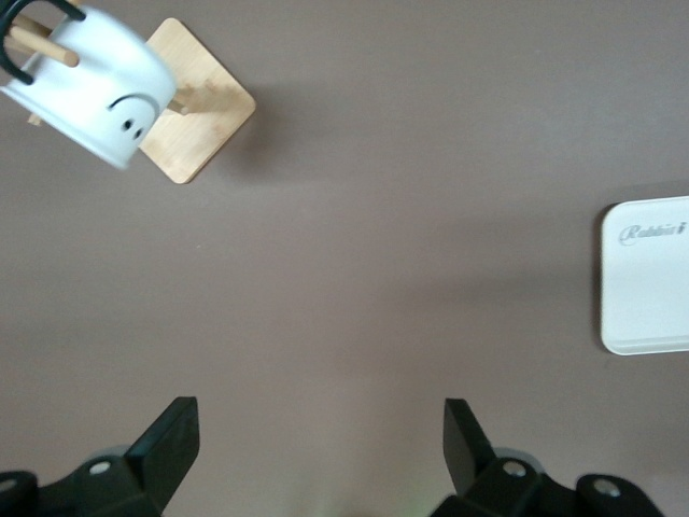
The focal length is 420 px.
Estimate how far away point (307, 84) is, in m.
0.562
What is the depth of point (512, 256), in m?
0.590
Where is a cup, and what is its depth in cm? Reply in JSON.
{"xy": [92, 91], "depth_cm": 29.2}
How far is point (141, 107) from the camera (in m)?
0.317
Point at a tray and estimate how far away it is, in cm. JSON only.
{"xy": [651, 280], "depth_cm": 58.1}
